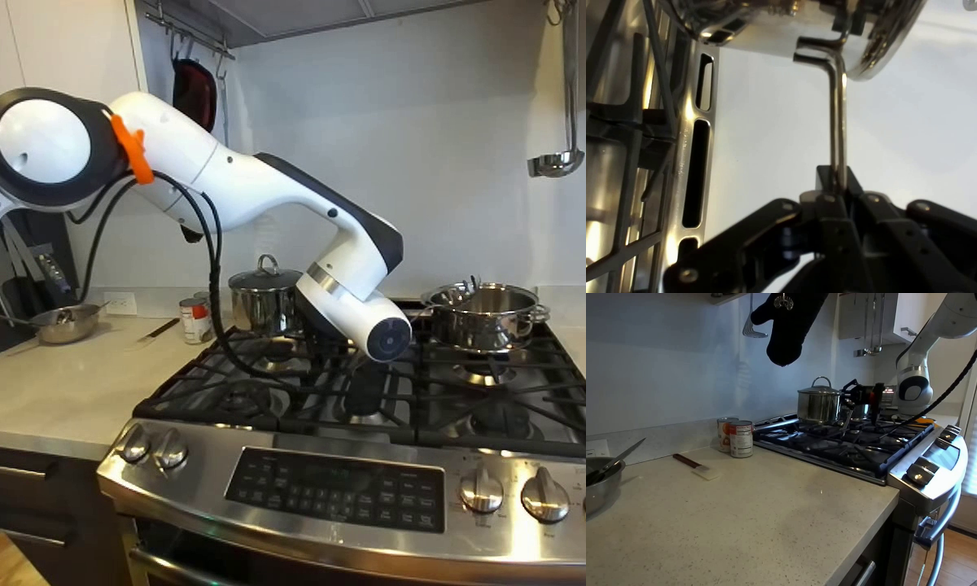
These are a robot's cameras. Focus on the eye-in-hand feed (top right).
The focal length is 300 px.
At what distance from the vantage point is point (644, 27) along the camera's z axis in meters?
0.275

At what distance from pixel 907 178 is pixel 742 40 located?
0.386 metres

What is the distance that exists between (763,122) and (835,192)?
312mm

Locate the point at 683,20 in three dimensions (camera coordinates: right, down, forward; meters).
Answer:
(-0.042, -0.054, 0.128)

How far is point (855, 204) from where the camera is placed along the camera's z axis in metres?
0.123

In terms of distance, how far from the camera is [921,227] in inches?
4.49

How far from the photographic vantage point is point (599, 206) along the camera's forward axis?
314 mm

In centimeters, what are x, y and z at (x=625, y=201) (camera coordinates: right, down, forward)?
(-12.4, 4.4, 23.7)

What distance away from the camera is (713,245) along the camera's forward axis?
0.095 meters

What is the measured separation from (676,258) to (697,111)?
0.589 ft

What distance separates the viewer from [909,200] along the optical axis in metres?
0.442

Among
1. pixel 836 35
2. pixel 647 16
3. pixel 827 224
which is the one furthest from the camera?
pixel 647 16

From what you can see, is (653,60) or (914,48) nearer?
(653,60)

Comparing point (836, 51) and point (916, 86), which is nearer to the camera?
point (836, 51)

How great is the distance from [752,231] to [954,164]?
0.446 metres

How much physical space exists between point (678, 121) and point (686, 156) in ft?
0.147

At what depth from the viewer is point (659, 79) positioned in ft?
0.985

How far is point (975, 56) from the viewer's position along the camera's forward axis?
490 millimetres

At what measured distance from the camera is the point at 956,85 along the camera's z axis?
0.478 meters

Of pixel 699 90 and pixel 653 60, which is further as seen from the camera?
pixel 699 90

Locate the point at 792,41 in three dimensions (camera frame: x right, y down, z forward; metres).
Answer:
(0.004, -0.046, 0.130)

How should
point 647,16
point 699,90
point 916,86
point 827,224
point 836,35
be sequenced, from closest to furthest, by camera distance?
point 827,224 < point 836,35 < point 647,16 < point 699,90 < point 916,86

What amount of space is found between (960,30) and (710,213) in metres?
0.490
